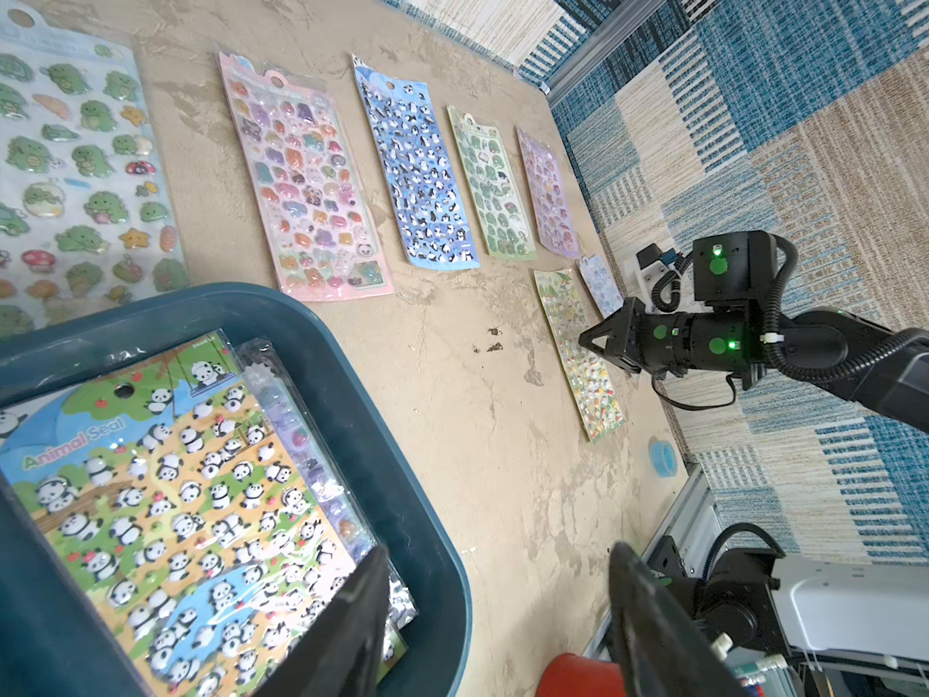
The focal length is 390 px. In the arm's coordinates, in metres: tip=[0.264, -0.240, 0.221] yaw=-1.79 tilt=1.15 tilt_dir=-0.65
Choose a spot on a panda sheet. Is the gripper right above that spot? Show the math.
Panda sheet: at (162, 482)
Going straight down, the gripper lands at: (264, 566)
Error right in the picture ~ -0.058 m
Error up in the picture ~ 0.035 m
Picture right, in the arm's axes = (cos(yaw), sin(yaw)) = (cos(-1.79), sin(-1.79)) = (-0.217, -0.976)
Picture up, in the arm's axes = (-sin(yaw), cos(yaw)) = (0.976, -0.217)
Move = error right * picture right + error up * picture up = -0.058 * (-0.217, -0.976) + 0.035 * (0.976, -0.217) = (0.047, 0.049) m
Target = tip + move = (0.264, -0.240) + (0.047, 0.049) = (0.311, -0.191) m
Length of the move = sqrt(0.047**2 + 0.049**2) = 0.068 m
Lined up (within 0.02 m)? 0.068 >= 0.02, so no
